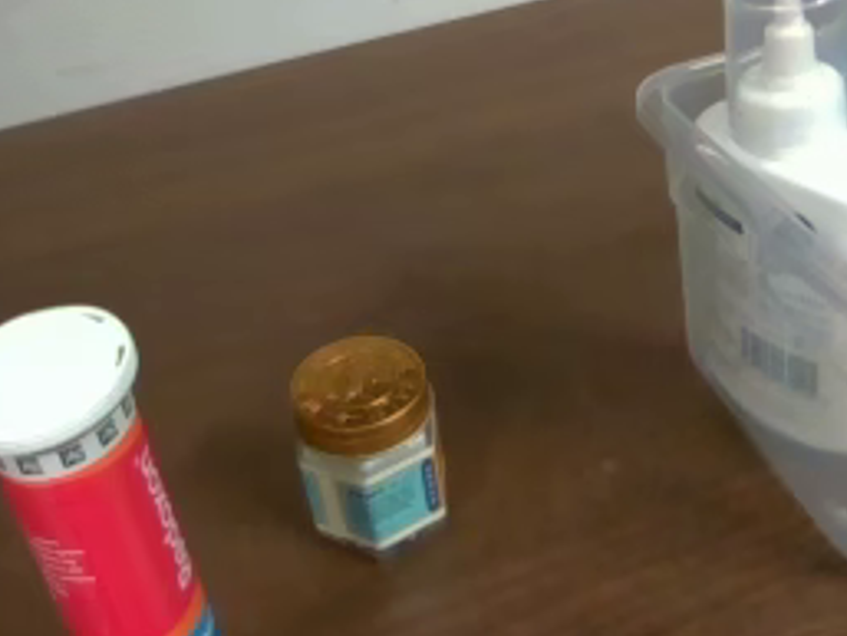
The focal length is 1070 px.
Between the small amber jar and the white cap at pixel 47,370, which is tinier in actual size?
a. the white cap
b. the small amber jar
a. the white cap

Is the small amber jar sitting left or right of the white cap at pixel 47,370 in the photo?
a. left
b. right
b. right

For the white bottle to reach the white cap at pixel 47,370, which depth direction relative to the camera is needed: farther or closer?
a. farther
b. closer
b. closer

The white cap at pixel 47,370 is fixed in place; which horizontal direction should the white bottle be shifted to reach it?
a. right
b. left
b. left

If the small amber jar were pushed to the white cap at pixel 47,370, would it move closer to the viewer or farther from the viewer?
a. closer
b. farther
a. closer

